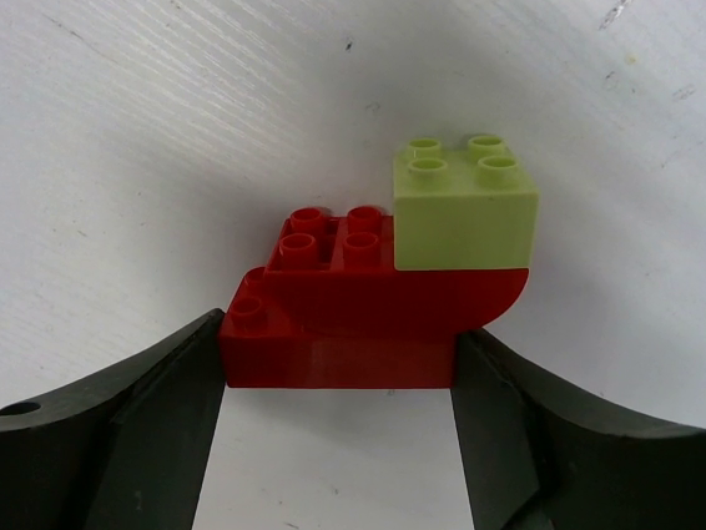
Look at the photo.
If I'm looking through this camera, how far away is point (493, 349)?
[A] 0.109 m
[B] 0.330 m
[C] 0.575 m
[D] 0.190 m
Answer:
[A] 0.109 m
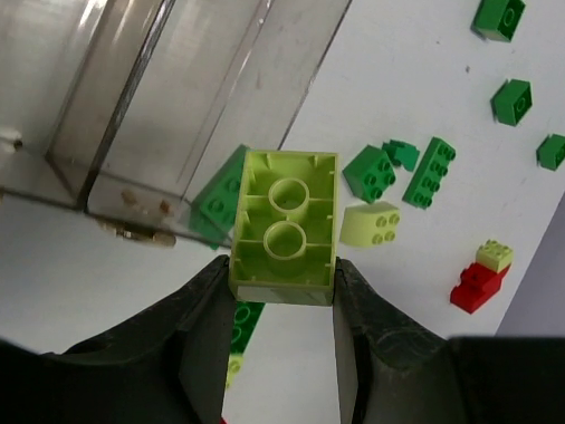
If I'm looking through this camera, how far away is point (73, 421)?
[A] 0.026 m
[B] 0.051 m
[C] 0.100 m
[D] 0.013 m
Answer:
[B] 0.051 m
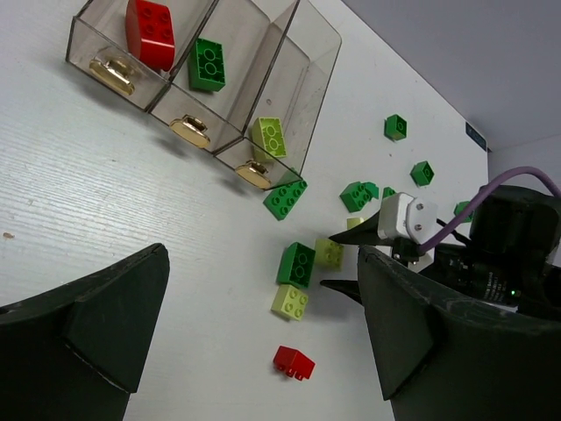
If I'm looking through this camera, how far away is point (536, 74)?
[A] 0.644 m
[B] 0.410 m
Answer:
[A] 0.644 m
